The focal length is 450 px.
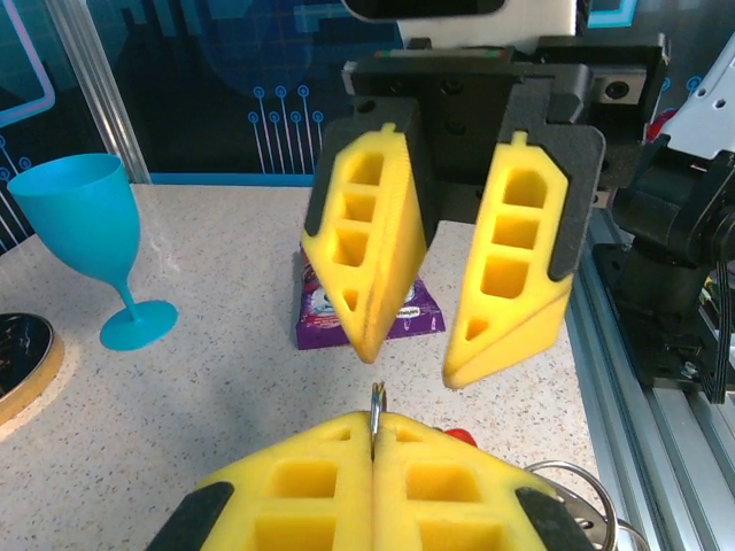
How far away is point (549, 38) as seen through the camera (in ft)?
0.419

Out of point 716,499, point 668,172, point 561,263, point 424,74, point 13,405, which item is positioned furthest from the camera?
point 13,405

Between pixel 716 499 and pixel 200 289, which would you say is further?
pixel 200 289

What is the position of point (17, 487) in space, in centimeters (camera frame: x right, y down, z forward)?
(-25.0, 15.2, 31.6)

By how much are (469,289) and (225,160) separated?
75.2 centimetres

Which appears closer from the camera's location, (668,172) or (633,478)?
(633,478)

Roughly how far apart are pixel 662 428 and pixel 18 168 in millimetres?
810

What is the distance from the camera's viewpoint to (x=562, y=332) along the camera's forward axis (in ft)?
1.314

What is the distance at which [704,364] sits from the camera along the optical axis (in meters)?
0.350

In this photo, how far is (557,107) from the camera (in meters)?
0.114

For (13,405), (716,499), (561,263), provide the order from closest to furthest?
(561,263) < (716,499) < (13,405)

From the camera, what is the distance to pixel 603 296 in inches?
17.29

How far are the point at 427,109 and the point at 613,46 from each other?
0.053 meters

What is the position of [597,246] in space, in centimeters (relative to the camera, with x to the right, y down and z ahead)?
(25.9, -3.2, 50.0)

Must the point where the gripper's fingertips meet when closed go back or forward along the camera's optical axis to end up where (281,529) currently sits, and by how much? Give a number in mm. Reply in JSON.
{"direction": "back", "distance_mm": 33}

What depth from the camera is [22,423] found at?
36.2 cm

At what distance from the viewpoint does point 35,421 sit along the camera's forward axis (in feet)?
1.187

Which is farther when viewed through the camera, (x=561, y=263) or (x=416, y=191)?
(x=416, y=191)

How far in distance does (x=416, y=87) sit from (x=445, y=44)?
0.065ft

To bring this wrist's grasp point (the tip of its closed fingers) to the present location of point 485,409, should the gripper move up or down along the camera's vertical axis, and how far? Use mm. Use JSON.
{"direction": "down", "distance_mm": 68}

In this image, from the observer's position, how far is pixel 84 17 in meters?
0.670

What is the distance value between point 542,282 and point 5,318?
52.9 cm

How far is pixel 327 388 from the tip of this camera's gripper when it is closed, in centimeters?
28.6

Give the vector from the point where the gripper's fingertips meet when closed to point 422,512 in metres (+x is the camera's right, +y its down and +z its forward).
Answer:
(0.006, -0.003, -0.034)

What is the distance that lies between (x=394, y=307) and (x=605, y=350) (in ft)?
1.063

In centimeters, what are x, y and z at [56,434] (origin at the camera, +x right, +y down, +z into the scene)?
(-24.7, 12.7, 35.1)

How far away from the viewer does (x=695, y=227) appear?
1.038 feet
